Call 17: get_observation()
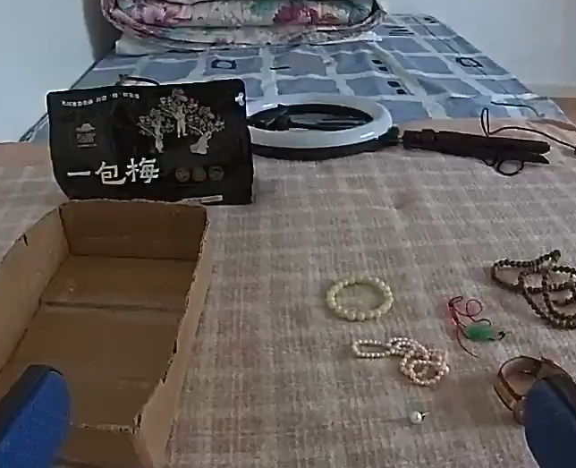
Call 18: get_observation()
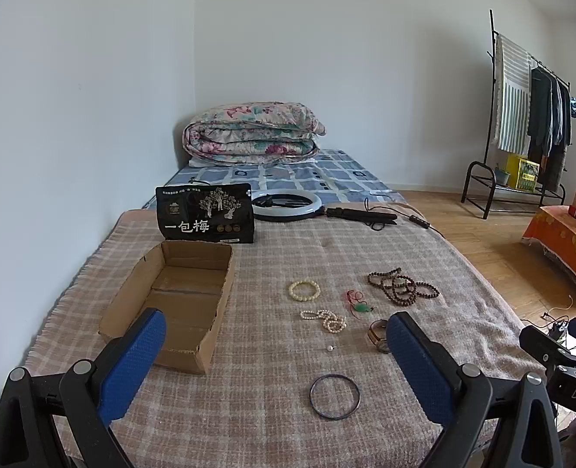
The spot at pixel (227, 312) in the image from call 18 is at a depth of 439 mm.
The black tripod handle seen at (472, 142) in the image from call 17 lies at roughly 736 mm from the camera.
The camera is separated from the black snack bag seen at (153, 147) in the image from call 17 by 613 mm.
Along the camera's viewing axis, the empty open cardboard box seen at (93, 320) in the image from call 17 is 465 mm out.
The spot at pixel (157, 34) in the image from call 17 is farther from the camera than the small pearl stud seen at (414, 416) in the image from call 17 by 925 mm.
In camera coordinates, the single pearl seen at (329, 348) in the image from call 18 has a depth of 374 mm.
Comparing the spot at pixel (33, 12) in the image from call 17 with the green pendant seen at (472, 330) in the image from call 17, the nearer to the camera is the green pendant seen at (472, 330) in the image from call 17.
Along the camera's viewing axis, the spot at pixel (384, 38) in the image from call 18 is 1486 mm out.
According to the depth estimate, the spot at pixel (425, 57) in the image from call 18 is 1545 mm from the camera.
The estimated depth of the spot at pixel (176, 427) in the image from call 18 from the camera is 247 mm.
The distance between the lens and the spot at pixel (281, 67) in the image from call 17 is 1181 mm.
